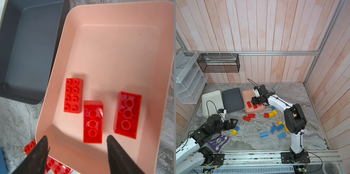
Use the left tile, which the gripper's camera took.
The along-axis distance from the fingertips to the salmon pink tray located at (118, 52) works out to 5.5 in.
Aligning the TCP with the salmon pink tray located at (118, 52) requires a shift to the right.
